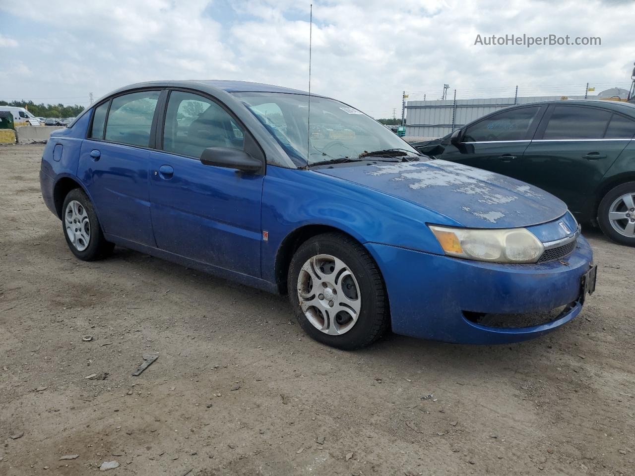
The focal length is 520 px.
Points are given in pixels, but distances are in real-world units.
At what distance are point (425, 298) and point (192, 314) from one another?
1673mm

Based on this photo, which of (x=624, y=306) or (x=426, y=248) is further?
(x=624, y=306)

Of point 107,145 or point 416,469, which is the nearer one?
point 416,469

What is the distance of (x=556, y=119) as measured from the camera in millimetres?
5961

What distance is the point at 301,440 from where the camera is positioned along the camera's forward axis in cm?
218

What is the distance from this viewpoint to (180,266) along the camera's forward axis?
15.0 feet

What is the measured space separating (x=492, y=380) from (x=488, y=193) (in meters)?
1.08

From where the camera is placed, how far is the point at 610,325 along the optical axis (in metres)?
3.39

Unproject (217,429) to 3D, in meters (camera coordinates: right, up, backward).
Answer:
(-0.43, -0.83, -2.25)

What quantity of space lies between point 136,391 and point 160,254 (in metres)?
1.53

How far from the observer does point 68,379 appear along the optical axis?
2.66m

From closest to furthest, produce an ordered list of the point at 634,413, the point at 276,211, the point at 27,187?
the point at 634,413 < the point at 276,211 < the point at 27,187

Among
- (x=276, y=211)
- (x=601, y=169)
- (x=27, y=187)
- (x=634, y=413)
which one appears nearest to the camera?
(x=634, y=413)

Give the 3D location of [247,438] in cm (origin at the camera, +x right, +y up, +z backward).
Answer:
(-29, -84, -219)

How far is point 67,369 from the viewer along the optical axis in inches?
109

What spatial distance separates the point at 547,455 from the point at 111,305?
9.41 feet

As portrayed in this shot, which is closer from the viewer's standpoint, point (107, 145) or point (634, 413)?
point (634, 413)

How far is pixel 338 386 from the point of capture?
103 inches

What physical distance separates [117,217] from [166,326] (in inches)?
49.0

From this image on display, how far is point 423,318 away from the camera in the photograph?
8.75 feet

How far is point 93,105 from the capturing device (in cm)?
455

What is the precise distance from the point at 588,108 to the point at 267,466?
18.0 feet

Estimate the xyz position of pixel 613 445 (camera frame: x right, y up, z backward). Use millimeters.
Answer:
(1230, -863, -2170)
